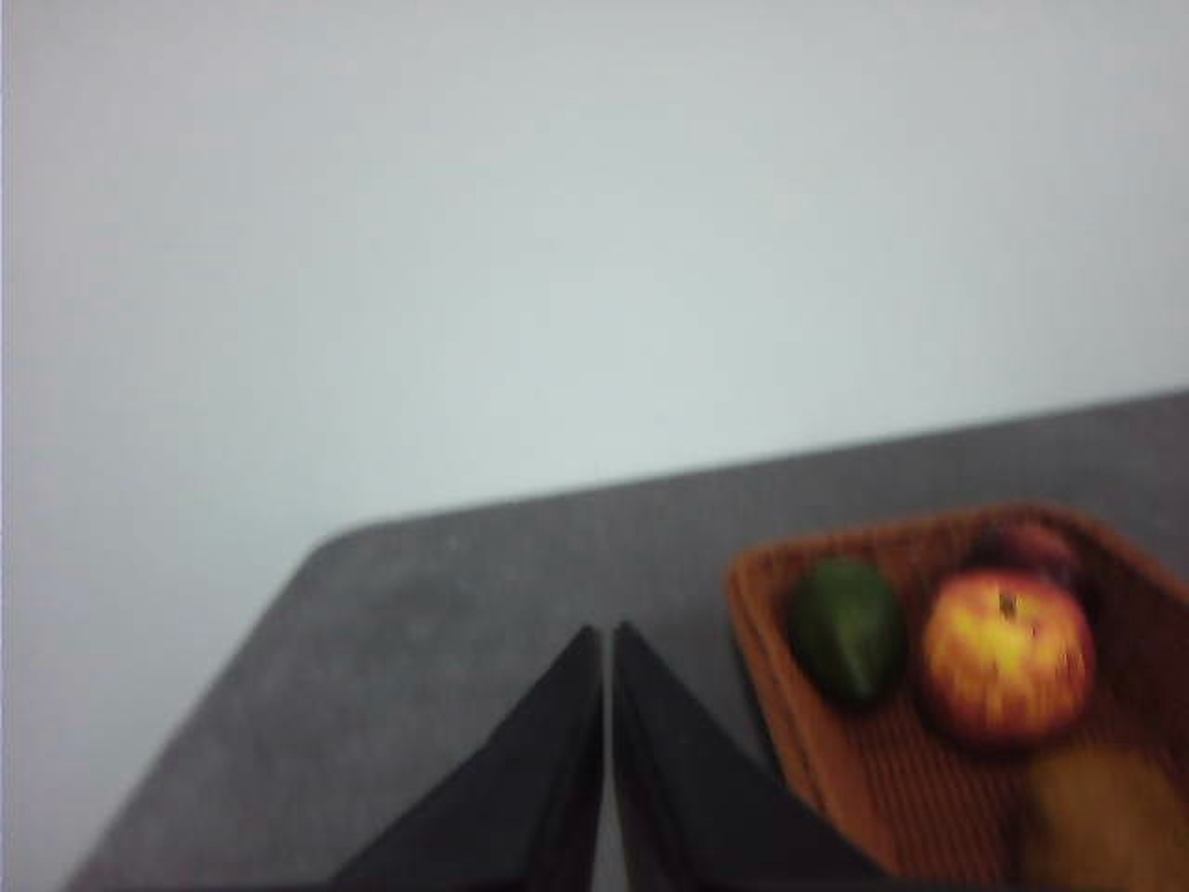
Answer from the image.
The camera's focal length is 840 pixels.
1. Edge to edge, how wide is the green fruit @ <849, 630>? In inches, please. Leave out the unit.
2.2
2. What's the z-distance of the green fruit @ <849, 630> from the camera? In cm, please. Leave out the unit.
39.2
